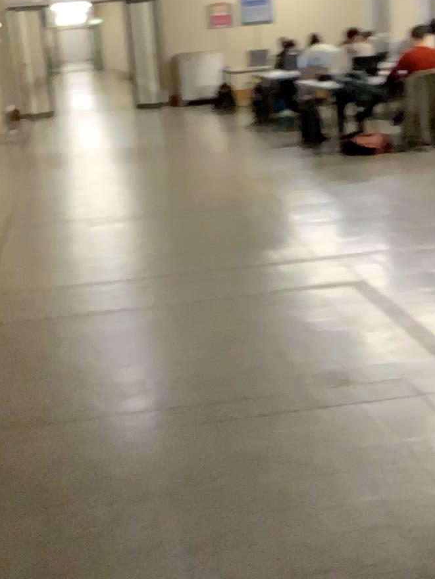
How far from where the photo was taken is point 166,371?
177 inches

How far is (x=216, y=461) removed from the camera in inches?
140

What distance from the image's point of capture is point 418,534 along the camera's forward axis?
2.92m

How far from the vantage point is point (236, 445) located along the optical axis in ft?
12.0
